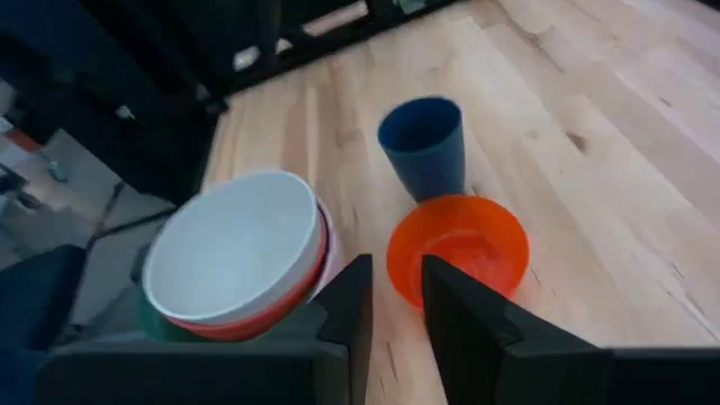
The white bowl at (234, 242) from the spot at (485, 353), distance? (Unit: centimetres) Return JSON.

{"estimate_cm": 33.0}

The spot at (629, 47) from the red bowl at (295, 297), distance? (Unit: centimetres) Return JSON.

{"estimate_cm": 49.5}

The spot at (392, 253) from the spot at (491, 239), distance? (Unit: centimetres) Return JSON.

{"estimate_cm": 9.8}

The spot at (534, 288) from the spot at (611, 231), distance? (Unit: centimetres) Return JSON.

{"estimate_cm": 8.6}

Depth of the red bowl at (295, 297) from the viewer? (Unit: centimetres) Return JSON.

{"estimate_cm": 26.9}

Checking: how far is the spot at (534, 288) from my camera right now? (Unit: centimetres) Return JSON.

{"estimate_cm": 30.9}

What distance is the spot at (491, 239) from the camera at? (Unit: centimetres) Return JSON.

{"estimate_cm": 34.7}

